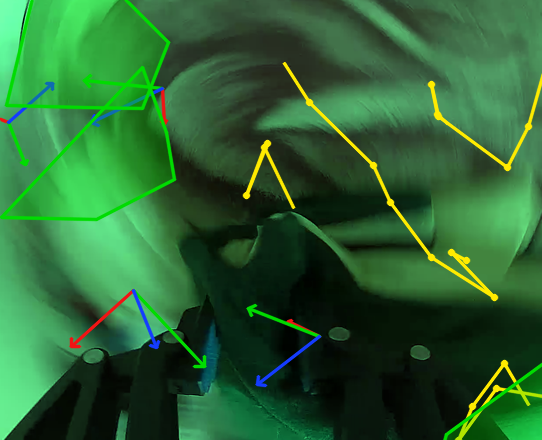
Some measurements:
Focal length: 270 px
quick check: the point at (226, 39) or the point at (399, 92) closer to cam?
The point at (399, 92).
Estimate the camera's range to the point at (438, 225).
13.9 centimeters.
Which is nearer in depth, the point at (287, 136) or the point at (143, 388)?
The point at (143, 388).
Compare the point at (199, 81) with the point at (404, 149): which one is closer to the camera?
The point at (404, 149).
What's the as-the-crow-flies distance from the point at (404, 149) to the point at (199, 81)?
13.8 centimeters.
